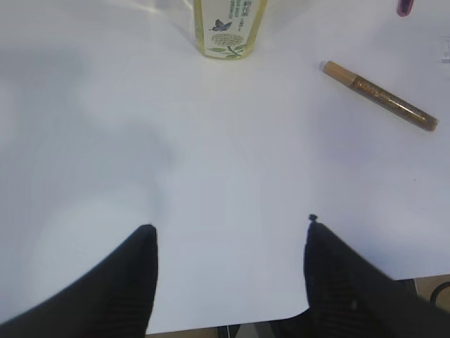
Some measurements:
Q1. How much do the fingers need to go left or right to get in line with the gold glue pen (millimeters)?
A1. From here, 154 mm to the right.

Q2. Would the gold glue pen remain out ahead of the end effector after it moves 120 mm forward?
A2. yes

